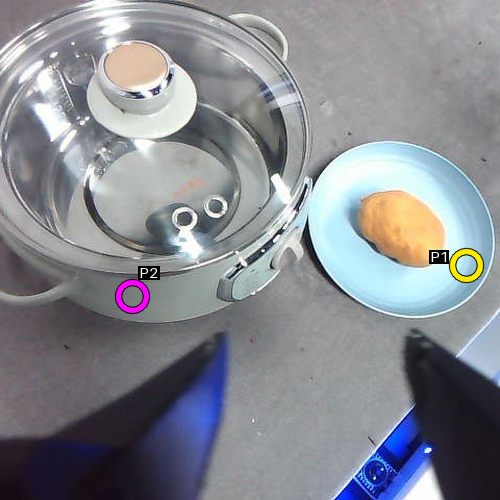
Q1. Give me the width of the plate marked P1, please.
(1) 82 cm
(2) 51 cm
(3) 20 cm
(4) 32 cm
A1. 3

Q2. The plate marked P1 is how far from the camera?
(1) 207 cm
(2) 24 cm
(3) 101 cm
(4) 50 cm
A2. 4

